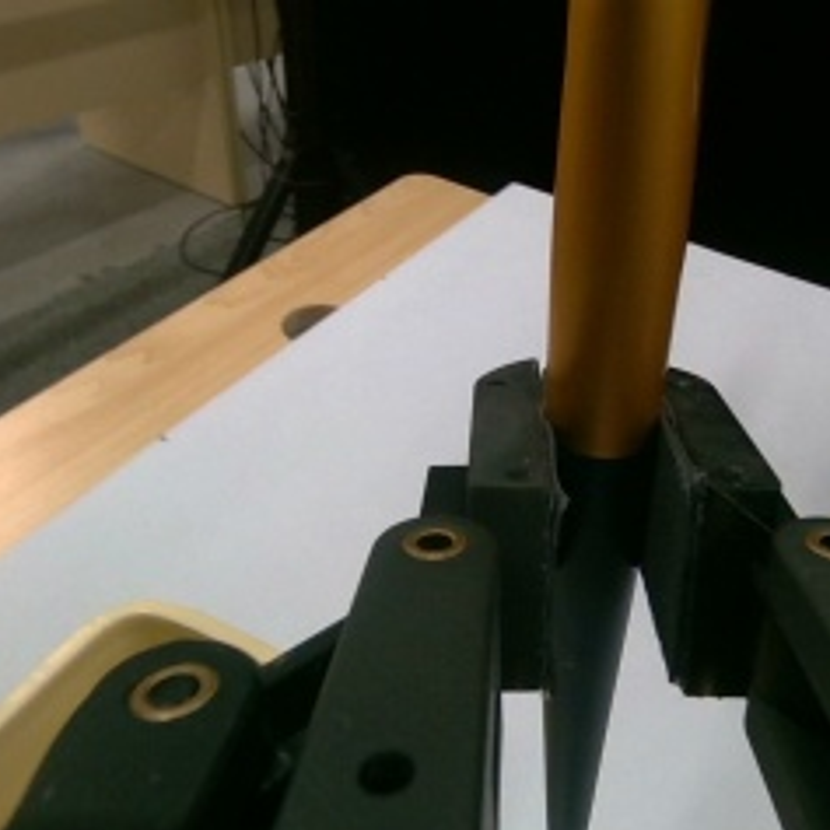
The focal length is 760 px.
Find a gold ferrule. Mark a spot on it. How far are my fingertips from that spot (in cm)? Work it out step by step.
Where the fingertips would meet: at (580, 464), depth ~ 11.2 cm
Gold ferrule: at (632, 78), depth ~ 7.5 cm
Ahead = object depth - fingertip depth = 7.5 - 11.2 = -3.7 cm
Right of the fingertips ~ 0.2 cm
Down from the fingertips ~ -4.0 cm
Straight-line distance = sqrt(ahead**2 + right**2 + down**2) = sqrt((-3.7)**2 + 0.2**2 + (-4.0)**2) = 5.5 cm
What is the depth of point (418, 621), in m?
0.063
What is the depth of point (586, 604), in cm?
9.9
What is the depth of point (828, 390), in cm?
49.3
